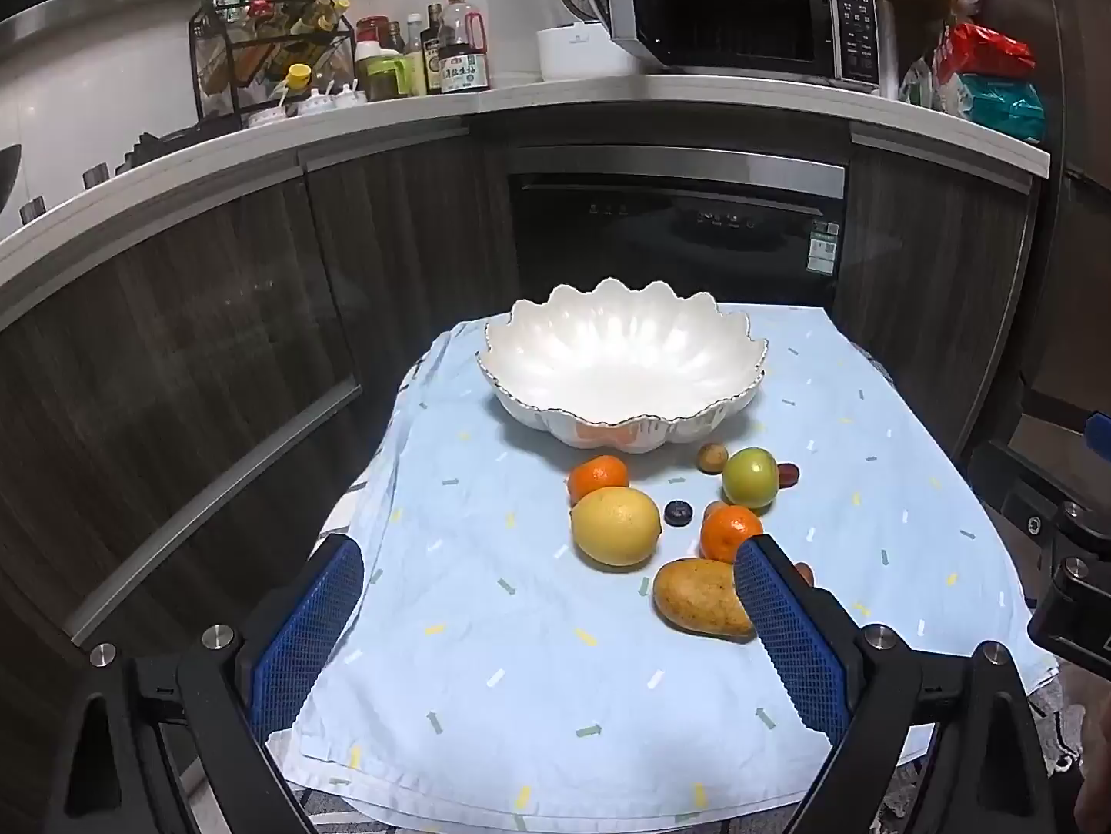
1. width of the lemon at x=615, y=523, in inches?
2.3 in.
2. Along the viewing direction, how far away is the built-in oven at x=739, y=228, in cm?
65.5 cm.
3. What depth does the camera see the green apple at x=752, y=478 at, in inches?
12.7 in.
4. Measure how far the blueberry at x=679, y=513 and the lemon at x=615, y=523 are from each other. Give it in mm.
73 mm.
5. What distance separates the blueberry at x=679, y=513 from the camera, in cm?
33.8 cm.
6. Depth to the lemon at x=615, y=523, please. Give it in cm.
29.1 cm.
